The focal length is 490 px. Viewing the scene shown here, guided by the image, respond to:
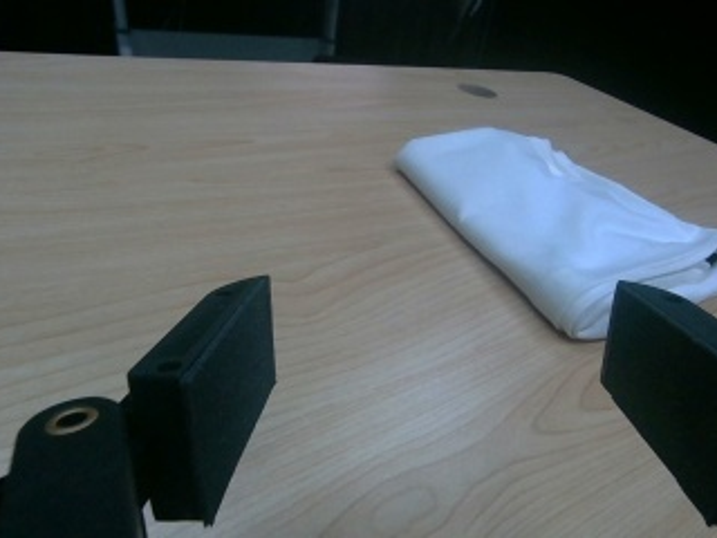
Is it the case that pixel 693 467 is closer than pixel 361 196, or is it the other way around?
pixel 693 467

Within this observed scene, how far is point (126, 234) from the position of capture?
251 millimetres

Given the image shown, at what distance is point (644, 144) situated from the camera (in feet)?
1.703

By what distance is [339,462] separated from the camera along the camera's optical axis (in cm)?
16.7

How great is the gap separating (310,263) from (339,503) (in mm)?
127

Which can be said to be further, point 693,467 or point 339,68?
point 339,68

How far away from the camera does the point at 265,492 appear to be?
15.6 centimetres

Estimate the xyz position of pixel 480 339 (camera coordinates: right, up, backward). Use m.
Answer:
(0.058, -0.033, -0.227)

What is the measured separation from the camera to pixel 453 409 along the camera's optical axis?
192mm

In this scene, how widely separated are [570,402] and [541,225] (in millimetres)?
117

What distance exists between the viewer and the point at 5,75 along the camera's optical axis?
0.389m

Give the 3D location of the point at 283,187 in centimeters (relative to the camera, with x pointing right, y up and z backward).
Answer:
(-4.7, 5.2, -31.5)

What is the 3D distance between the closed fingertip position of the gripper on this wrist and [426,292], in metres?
0.138

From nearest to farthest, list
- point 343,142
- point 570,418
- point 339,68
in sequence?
1. point 570,418
2. point 343,142
3. point 339,68

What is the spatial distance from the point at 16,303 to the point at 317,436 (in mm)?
134

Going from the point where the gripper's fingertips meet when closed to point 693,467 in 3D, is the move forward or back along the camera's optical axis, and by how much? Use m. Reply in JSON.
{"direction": "back", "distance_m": 0.042}

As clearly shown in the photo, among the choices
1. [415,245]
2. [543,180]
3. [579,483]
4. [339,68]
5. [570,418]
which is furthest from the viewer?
[339,68]

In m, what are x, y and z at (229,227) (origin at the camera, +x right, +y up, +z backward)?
(-0.069, 0.023, -0.270)

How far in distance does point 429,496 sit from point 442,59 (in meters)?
1.601

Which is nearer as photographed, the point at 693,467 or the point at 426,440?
the point at 693,467

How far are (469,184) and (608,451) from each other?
17.9cm

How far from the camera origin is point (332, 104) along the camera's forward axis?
1.504ft

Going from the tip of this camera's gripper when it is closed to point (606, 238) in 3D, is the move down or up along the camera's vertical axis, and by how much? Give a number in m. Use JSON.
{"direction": "up", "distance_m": 0.026}

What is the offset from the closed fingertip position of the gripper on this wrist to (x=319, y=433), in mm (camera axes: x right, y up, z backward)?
(-31, -51, -63)

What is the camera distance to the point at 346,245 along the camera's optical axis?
273 millimetres

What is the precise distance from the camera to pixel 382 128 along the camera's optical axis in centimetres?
42.6

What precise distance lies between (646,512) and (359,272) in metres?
0.160
